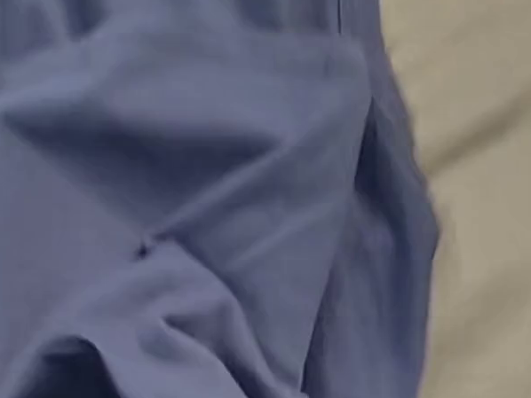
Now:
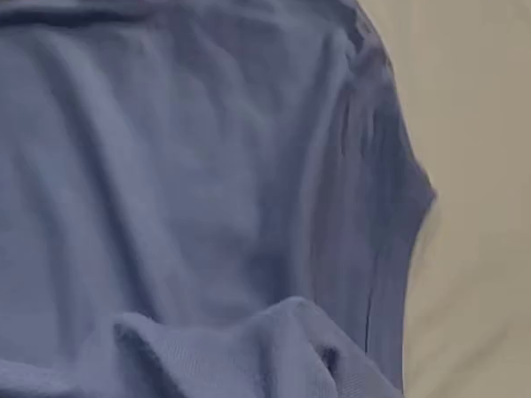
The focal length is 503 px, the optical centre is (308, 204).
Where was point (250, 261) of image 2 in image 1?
out of view
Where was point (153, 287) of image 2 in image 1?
out of view
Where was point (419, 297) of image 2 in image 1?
out of view
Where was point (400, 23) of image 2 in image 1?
out of view
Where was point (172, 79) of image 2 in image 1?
out of view
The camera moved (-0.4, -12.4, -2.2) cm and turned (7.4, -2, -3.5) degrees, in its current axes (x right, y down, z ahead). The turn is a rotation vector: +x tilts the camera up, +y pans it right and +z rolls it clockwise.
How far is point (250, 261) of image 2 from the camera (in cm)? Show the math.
Same point in image 1: out of view, so can't triangulate
Estimated depth ≈ 26.6 cm
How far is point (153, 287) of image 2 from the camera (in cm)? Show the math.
Same point in image 1: out of view, so can't triangulate
Estimated depth ≈ 24.9 cm
